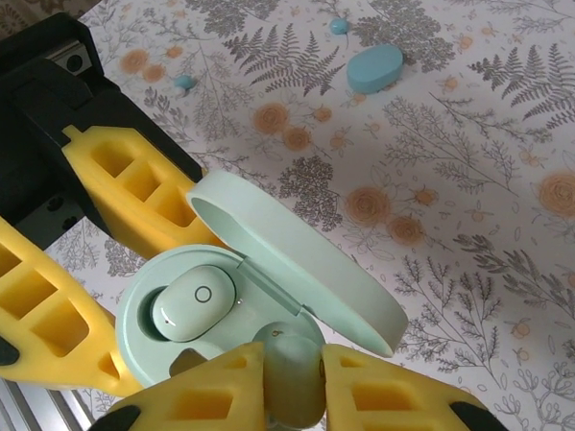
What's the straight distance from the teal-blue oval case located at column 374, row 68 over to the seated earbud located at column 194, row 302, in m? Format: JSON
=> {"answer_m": 0.36}
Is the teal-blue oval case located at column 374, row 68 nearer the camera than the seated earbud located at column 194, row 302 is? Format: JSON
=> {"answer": false}
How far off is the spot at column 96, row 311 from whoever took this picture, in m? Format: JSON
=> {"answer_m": 0.10}
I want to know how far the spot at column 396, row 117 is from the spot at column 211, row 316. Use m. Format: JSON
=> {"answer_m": 0.35}
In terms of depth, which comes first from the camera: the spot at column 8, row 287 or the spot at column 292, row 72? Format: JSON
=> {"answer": "spot at column 8, row 287"}
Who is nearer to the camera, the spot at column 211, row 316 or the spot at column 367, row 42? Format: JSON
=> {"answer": "spot at column 211, row 316"}
